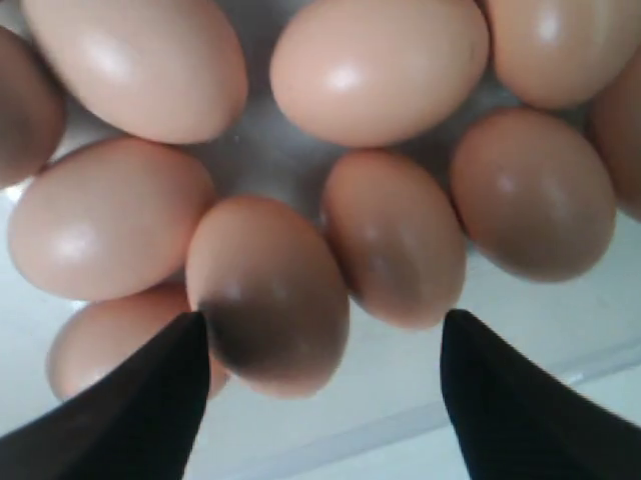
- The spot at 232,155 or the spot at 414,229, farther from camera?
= spot at 232,155
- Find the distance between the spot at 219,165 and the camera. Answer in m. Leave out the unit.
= 0.170
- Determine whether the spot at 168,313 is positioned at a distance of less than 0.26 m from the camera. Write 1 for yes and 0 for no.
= 1
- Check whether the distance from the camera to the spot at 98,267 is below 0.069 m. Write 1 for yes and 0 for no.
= 0
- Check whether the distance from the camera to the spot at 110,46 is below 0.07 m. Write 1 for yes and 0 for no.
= 0
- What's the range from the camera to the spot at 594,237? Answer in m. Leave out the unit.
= 0.128
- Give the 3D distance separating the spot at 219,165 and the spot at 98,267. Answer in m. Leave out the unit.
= 0.057
